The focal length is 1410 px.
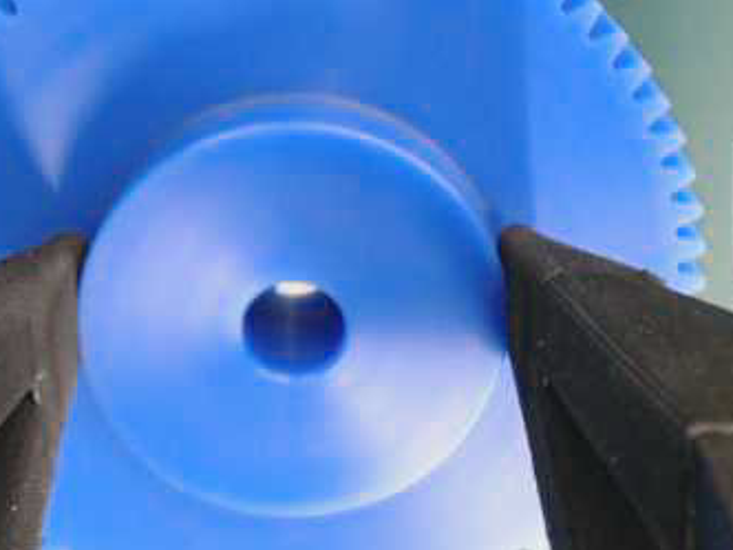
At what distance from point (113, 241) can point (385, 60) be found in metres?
0.038

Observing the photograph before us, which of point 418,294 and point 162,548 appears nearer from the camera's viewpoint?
point 418,294

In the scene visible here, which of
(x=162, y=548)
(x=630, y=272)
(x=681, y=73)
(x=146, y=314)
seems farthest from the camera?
(x=681, y=73)

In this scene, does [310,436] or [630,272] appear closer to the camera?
[630,272]

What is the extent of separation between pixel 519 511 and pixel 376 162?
0.170 ft

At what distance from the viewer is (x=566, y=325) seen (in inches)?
5.26

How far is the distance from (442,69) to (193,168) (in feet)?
0.107

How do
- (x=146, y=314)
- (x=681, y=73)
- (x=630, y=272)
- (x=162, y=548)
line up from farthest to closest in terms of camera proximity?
(x=681, y=73) → (x=162, y=548) → (x=146, y=314) → (x=630, y=272)

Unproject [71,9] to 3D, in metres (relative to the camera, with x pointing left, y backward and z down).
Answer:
(0.034, -0.161, -0.031)

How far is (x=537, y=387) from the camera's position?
5.98 inches

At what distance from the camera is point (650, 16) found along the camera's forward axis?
0.266 metres

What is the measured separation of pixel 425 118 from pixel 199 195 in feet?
0.098

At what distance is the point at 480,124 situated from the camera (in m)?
0.168

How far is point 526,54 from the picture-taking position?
164 millimetres

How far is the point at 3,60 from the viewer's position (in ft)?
0.534

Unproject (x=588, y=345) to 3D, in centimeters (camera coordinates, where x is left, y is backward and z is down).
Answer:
(-2.0, -12.5, 0.6)

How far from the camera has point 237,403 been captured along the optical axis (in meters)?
0.164

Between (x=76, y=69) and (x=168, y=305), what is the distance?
0.030 metres

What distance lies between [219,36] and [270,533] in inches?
2.48

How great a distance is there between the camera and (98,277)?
15.8cm

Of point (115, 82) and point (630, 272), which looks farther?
point (115, 82)

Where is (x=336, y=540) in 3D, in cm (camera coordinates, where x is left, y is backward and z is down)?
(0.4, -18.0, 3.4)

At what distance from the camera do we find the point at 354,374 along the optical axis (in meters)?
0.164
